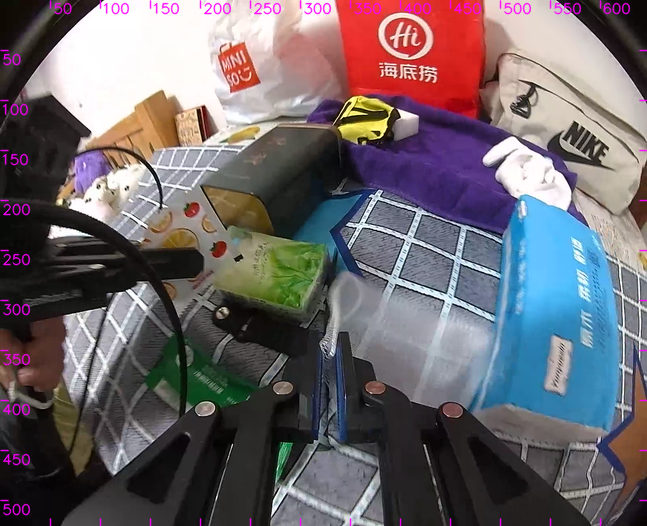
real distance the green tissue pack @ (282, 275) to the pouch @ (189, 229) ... 0.067 metres
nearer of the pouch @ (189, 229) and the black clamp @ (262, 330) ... The pouch
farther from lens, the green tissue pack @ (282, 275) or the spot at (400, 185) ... The spot at (400, 185)
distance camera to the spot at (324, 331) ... 0.159 metres
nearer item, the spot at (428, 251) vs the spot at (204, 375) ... The spot at (204, 375)
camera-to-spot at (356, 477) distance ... 0.103 metres
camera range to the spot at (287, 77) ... 0.312 metres
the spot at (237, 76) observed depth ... 0.310 metres
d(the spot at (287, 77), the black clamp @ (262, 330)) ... 0.393 metres
